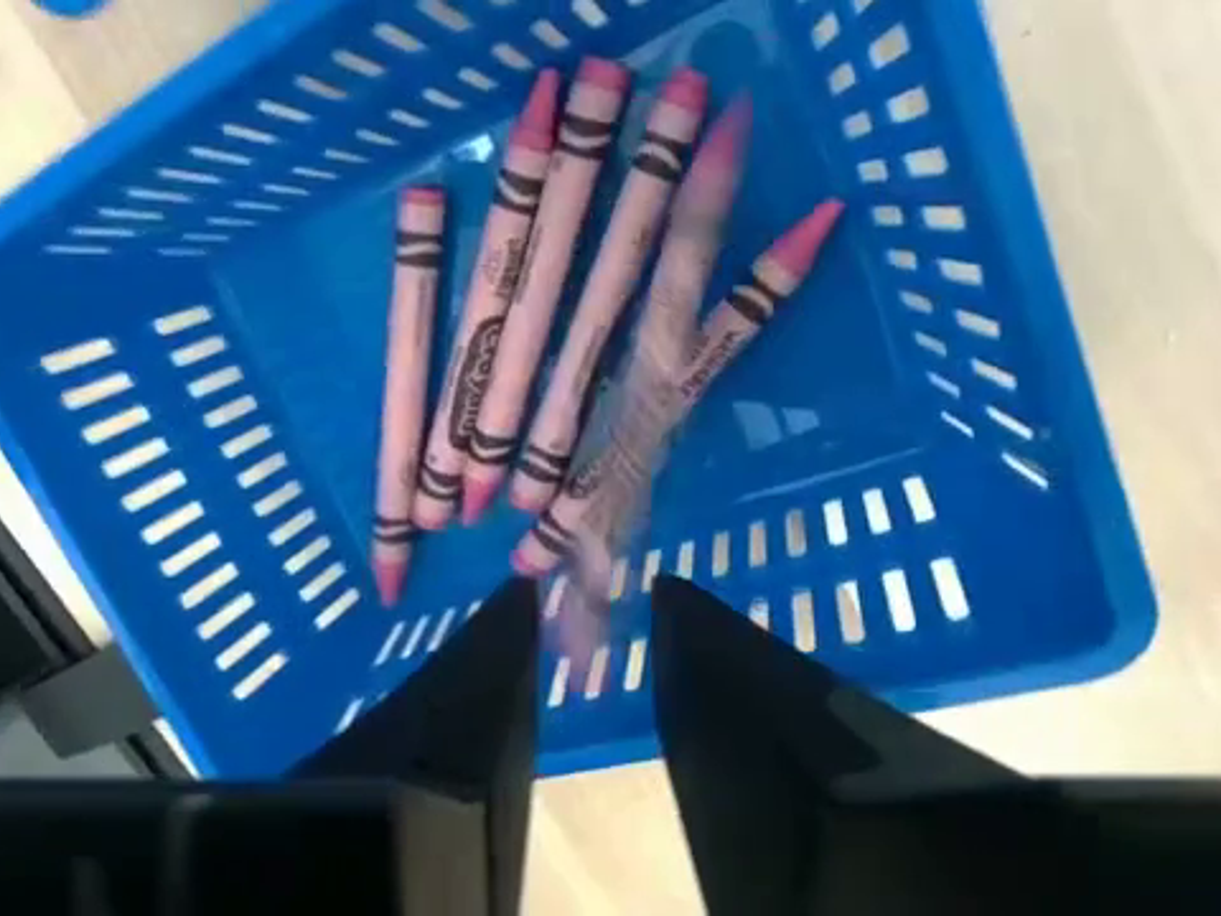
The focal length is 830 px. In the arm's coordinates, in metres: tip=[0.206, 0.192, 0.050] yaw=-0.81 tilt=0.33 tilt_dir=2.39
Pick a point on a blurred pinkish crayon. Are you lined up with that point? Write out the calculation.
Blurred pinkish crayon: at (662, 382)
Going straight down, the gripper lands at: (677, 459)
Error right in the image ≈ -0.003 m
Error up in the image ≈ 0.016 m
Image right, in the arm's axes = (cos(yaw), sin(yaw)) = (cos(-0.81), sin(-0.81)) = (0.689, -0.724)
Image up, in the arm's axes = (-sin(yaw), cos(yaw)) = (0.724, 0.689)
Move = error right × image right + error up × image up = -0.003 × (0.689, -0.724) + 0.016 × (0.724, 0.689) = (0.010, 0.013) m
New position = tip + move = (0.206, 0.192) + (0.010, 0.013) = (0.216, 0.205) m
Length of the move = √(0.010² + 0.013²) = 0.016 m
Lined up (within 0.02 m)? 0.016 < 0.02, so yes
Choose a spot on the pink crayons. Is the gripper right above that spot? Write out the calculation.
Pink crayons: at (507, 332)
Going straight down, the gripper lands at: (677, 459)
Error right in the image ≈ -0.031 m
Error up in the image ≈ 0.024 m
Image right, in the arm's axes = (cos(yaw), sin(yaw)) = (cos(-0.81), sin(-0.81)) = (0.689, -0.724)
Image up, in the arm's axes = (-sin(yaw), cos(yaw)) = (0.724, 0.689)
Move = error right × image right + error up × image up = -0.031 × (0.689, -0.724) + 0.024 × (0.724, 0.689) = (-0.004, 0.039) m
New position = tip + move = (0.206, 0.192) + (-0.004, 0.039) = (0.202, 0.231) m
Length of the move = √((-0.004)² + 0.039²) = 0.039 m
Lined up (within 0.02 m)? 0.039 ≥ 0.02, so no
